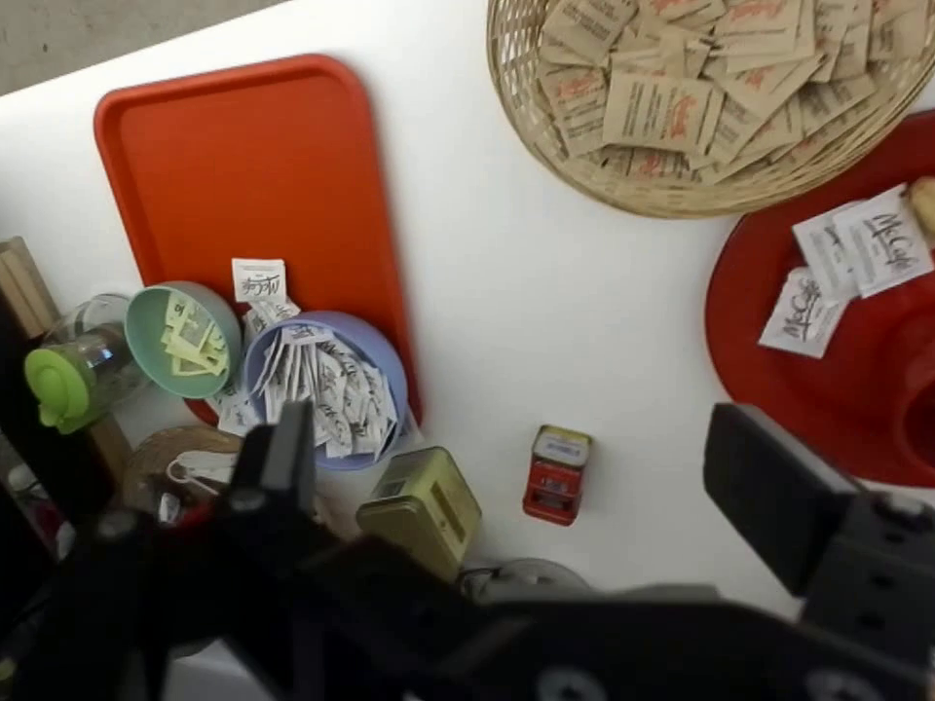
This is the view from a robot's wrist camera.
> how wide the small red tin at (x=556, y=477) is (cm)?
4.3 cm
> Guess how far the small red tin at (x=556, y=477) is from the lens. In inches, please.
22.9 in
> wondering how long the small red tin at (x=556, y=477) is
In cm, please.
8.1 cm
